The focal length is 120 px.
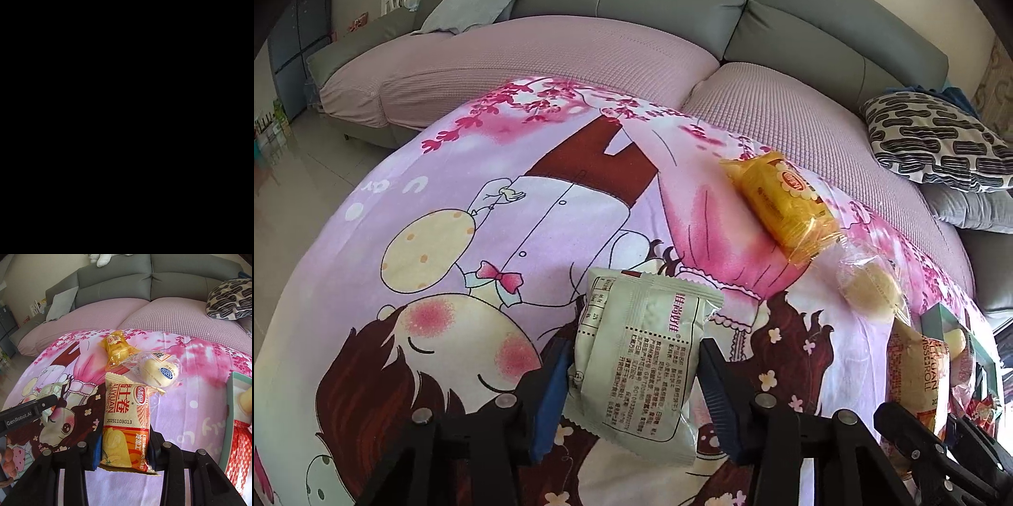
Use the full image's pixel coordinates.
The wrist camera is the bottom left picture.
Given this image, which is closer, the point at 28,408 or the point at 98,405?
the point at 28,408

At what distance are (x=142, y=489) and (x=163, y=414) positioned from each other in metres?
0.10

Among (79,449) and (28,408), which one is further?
(28,408)

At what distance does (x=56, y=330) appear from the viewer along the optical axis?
61.8 centimetres

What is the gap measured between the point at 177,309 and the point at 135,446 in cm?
50.8

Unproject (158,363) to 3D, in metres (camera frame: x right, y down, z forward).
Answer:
(0.043, -0.022, 0.156)

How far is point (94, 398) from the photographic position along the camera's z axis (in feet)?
0.65

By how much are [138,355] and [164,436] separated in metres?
0.12

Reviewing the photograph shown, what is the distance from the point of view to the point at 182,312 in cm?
36.3

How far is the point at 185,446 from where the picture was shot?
0.392 feet

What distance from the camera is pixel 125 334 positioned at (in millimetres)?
320

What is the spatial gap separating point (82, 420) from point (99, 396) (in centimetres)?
4.9

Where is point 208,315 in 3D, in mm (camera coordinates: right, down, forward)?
(300, -242, 310)

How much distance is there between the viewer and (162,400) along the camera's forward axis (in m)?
0.17

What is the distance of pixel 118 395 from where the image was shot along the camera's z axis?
10.2 cm

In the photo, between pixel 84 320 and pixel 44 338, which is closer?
pixel 84 320

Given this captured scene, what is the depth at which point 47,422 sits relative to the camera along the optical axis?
18.2 cm
